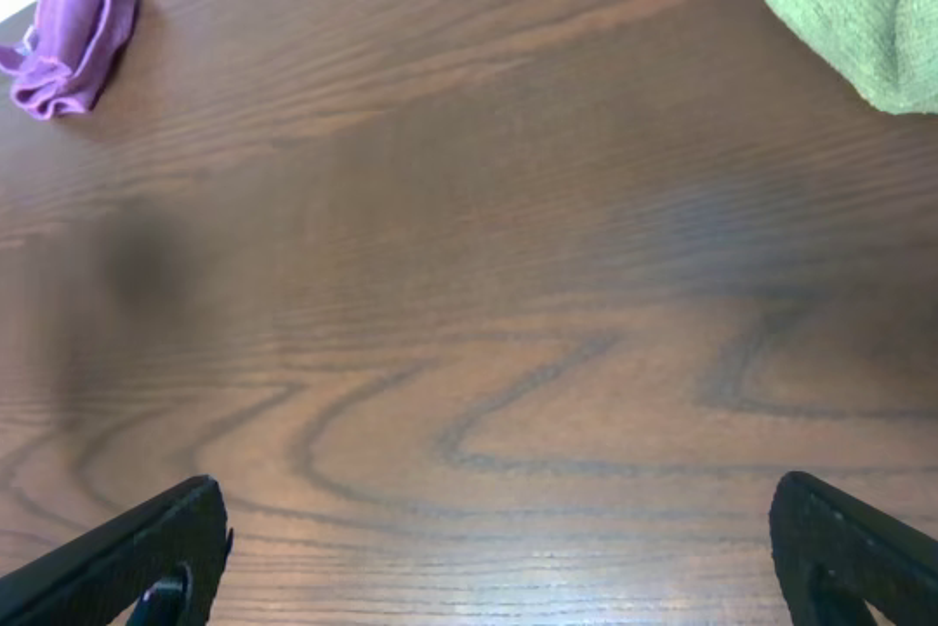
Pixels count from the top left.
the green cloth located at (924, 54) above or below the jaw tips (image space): above
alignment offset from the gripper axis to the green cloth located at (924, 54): right: 17.6 centimetres; up: 7.2 centimetres
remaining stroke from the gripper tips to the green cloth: 18.0 centimetres
